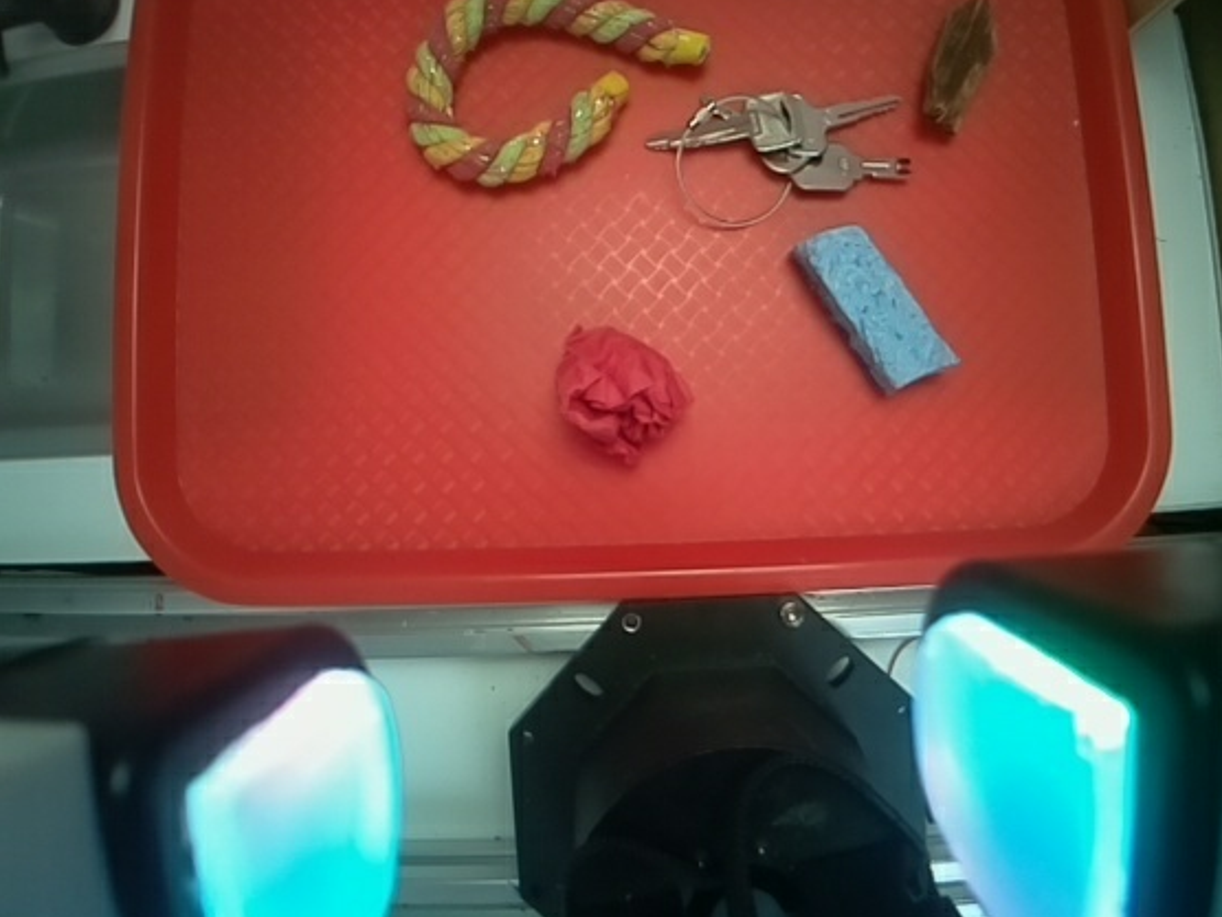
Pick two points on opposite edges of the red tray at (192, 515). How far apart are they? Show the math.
Physical size ≈ 41.4 cm
Edge pixels: (119, 239), (1150, 239)
Apparent size = 1150 − 119 = 1031 px
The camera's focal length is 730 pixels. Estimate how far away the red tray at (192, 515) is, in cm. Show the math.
Distance = focal length × physical size / apparent size = 730 × 41.4 / 1031 = 29.3 cm
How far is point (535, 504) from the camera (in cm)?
28.2
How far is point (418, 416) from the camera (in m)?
0.28
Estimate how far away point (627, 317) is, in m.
0.29
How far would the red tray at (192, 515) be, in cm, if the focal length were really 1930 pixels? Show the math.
Distance = focal length × physical size / apparent size = 1930 × 41.4 / 1031 = 77.5 cm
